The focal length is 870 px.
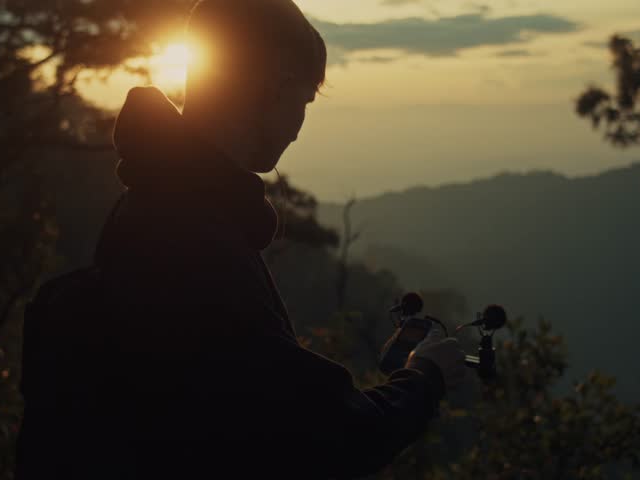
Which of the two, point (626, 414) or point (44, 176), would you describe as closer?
point (626, 414)

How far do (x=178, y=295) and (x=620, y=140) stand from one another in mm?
11032

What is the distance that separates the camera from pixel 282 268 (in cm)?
4429

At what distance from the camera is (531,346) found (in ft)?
20.5

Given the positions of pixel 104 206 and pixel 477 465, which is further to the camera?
pixel 104 206

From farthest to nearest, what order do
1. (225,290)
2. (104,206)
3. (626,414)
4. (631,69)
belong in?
(104,206) > (631,69) > (626,414) > (225,290)

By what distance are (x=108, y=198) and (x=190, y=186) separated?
3427cm

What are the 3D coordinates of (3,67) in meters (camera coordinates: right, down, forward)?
(-5.13, -2.80, 14.18)

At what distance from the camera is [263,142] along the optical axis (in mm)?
1606

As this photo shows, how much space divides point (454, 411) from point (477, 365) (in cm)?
430

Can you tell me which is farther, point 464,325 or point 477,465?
point 477,465

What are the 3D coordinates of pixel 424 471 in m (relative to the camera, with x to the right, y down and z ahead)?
(0.74, 1.65, 6.23)

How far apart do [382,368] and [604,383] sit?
4.13 metres

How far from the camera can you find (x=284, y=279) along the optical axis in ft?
147

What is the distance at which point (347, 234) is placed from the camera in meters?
18.7

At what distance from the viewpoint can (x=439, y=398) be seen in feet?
5.47

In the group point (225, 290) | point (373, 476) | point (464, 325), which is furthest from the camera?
point (373, 476)

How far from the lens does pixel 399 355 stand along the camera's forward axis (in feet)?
6.29

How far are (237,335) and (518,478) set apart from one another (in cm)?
484

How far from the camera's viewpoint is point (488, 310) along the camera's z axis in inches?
78.8

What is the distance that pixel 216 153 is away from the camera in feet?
4.96

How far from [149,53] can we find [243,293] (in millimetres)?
12233

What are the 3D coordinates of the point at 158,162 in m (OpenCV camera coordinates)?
(-0.28, -0.13, 1.49)
